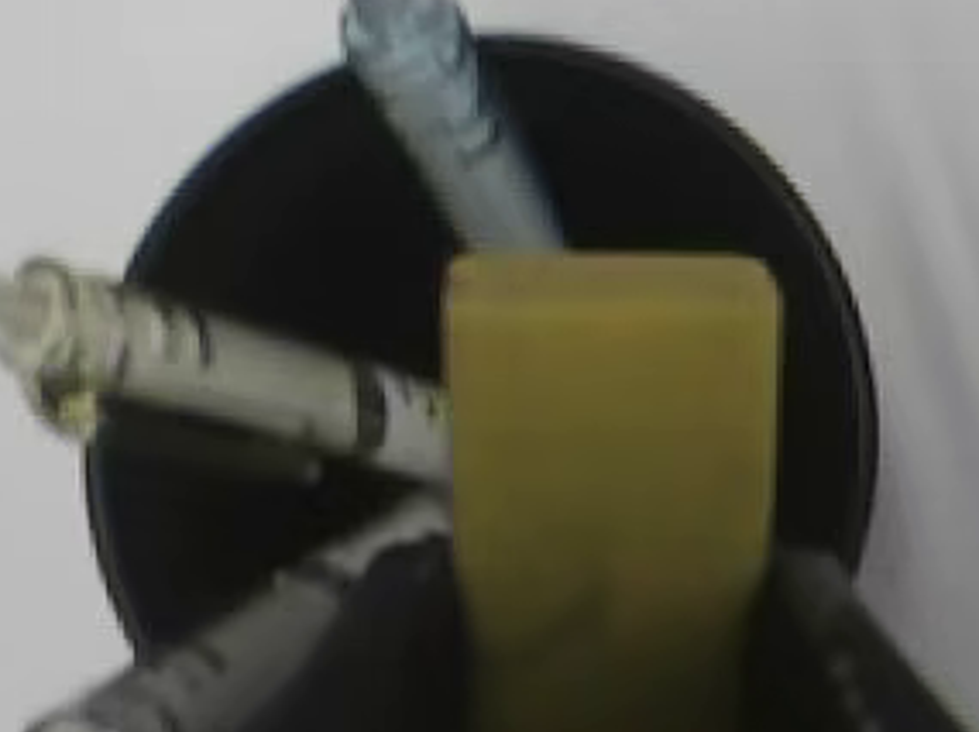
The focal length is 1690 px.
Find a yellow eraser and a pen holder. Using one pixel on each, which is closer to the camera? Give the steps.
Yellow eraser: pixel (613, 376), depth ≈ 11.2 cm
Pen holder: pixel (307, 231), depth ≈ 19.9 cm
Depths: 11.2 < 19.9
Answer: yellow eraser
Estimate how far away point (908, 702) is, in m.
0.094
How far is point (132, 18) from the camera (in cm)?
29.3
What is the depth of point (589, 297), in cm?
11.3
